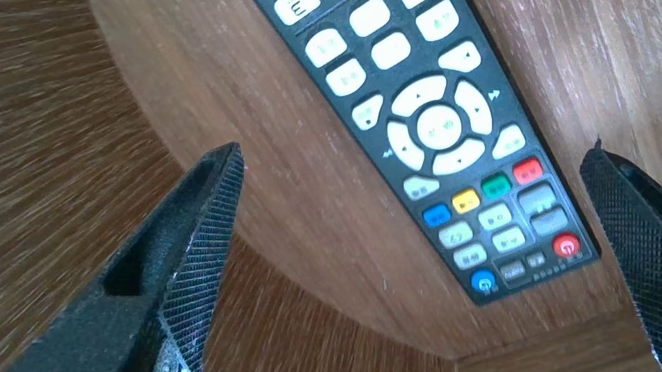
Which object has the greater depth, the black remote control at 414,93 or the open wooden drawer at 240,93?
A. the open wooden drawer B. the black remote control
A
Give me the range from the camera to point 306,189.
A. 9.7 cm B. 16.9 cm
B
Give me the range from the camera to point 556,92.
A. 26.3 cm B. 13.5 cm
B
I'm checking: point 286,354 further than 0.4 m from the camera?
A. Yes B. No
B
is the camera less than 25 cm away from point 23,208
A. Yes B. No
A
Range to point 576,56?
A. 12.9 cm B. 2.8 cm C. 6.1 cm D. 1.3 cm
A
